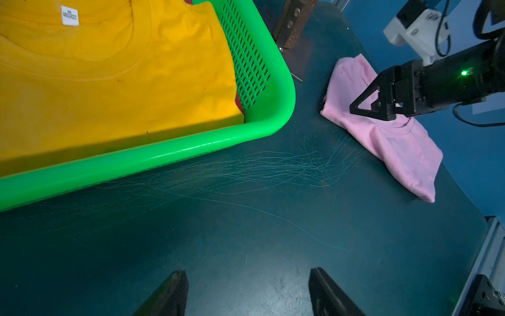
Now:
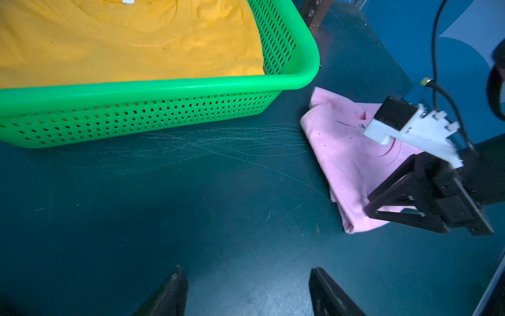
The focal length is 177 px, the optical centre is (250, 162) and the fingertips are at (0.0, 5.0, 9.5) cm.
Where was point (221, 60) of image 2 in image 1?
[188, 92]
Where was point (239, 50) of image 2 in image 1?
[209, 77]
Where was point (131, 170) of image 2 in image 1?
[85, 231]
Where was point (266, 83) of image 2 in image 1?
[236, 138]
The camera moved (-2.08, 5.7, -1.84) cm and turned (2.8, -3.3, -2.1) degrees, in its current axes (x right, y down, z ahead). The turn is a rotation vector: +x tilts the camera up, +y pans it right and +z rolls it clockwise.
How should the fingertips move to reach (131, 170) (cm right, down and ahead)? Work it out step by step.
Match in image 1: (85, 231)
Lens distortion: small
Corrected for the turn = (85, 231) rotated by (-2.8, 3.3, 2.1) degrees = (98, 232)
Parallax in y = 232 - 170 = 62 px
Pixels from centre = 232 - 162 = 70 px
Depth = (focal length · move down - pixels from centre · move ahead) / parallax = (177 · 5.7 - 70 · (-1.84)) / 62 = (1008.9 - (-128.8)) / 62 = 1137.7 / 62 = 18.4 cm
Right of the camera = (x - centre x) · depth / focal length = (131 - 250) · 18.4 / 177 = -12.4 cm
Down from the camera = (y - centre y) · depth / focal length = (170 - 162) · 18.4 / 177 = 0.8 cm
Offset = (right, down, depth) - fingertips = (-12.4, 0.8, 18.4) - (0.0, 5.0, 9.5) = (-12.4, -4.2, 8.9) cm
Between the fingers? no
